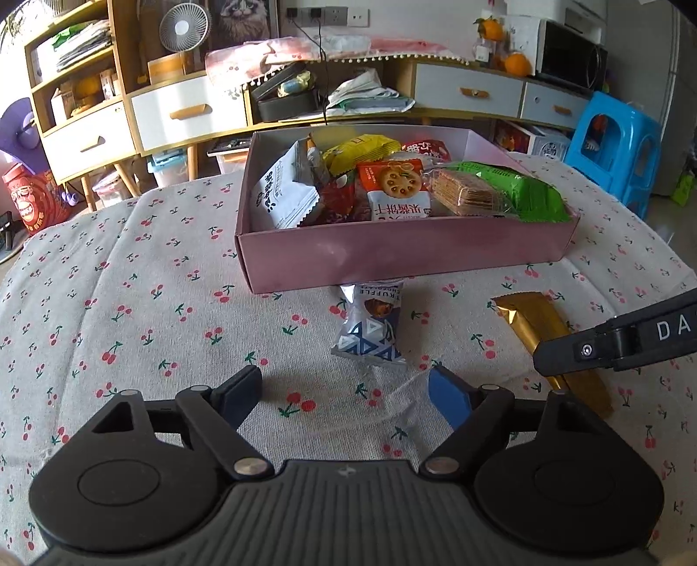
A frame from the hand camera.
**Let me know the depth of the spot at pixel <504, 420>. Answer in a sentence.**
Its depth is about 7.8 cm.

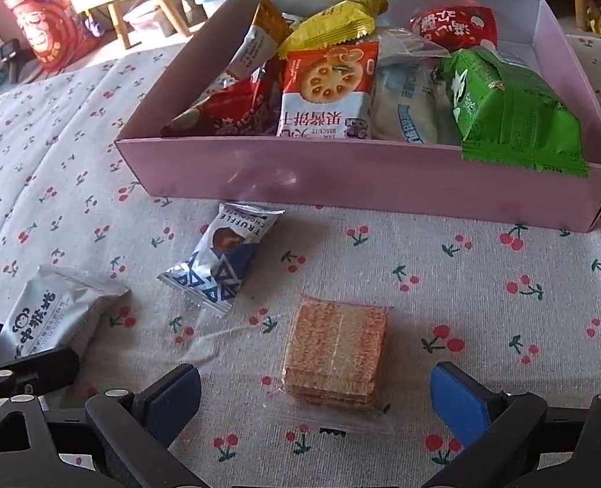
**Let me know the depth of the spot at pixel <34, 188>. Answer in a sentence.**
Its depth is about 28.9 cm.

